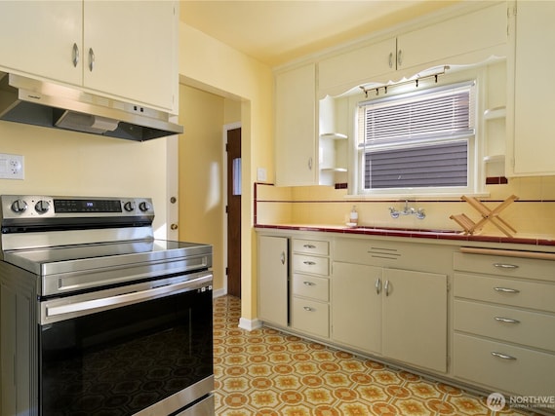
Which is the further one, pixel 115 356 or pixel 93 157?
pixel 93 157

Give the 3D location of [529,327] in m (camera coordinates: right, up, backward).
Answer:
(1.33, -0.63, -1.92)

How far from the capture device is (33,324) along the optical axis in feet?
3.93

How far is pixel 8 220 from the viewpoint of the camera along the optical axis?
4.79 ft

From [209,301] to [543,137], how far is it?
208cm

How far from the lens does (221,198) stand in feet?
14.0

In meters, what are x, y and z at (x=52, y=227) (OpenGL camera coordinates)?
(-1.04, -0.09, -1.59)

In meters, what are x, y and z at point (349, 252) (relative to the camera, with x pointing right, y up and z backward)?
(0.52, -0.32, -2.59)

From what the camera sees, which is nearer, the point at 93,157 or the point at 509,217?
the point at 93,157

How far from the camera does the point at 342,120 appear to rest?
3.29 m

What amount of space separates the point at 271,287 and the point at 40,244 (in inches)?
75.1

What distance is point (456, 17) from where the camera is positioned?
7.78 feet

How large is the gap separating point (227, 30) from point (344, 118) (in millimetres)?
1277

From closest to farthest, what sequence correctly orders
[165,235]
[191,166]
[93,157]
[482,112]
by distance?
[93,157], [165,235], [482,112], [191,166]

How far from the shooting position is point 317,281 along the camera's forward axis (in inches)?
109

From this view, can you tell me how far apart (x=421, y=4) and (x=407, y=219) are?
1.52m

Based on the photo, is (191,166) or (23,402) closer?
(23,402)

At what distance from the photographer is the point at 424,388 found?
2182 millimetres

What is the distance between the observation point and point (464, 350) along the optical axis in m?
2.12

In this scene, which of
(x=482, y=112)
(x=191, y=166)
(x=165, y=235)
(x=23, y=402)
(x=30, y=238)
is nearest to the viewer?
(x=23, y=402)

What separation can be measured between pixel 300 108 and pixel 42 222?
7.37 ft

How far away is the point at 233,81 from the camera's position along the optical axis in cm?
296

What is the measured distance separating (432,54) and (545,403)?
2176mm
